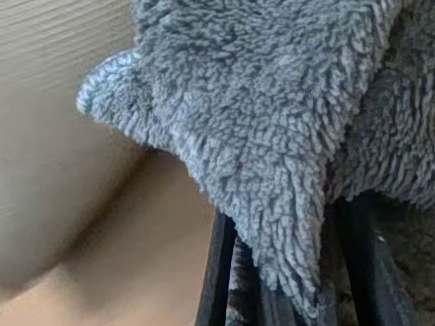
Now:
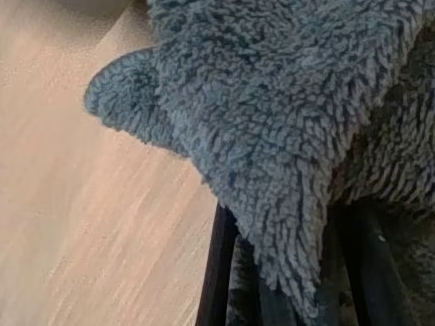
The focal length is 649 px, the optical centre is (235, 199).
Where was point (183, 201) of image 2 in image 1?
out of view
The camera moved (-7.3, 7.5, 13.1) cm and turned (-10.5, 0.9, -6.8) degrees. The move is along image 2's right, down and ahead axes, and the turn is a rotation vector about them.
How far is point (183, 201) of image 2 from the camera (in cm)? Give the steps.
Match in image 1: out of view, so can't triangulate
Depth ≈ 34.3 cm
